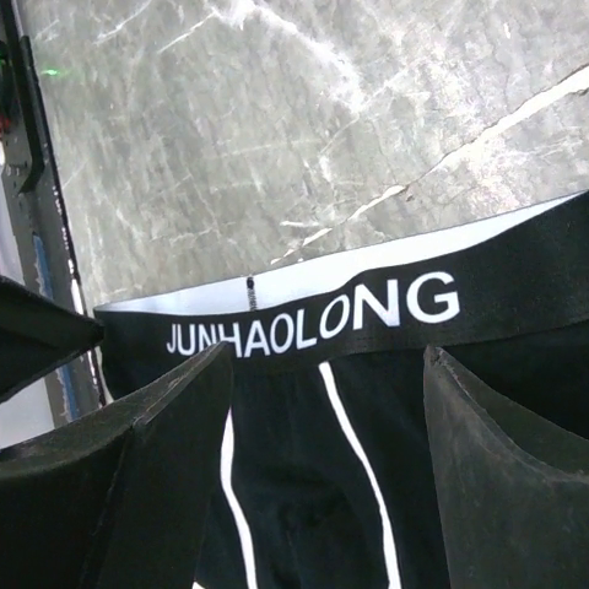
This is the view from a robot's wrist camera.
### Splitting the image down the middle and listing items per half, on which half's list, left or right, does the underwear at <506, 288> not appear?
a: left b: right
a

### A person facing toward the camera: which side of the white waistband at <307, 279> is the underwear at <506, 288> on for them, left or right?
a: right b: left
b

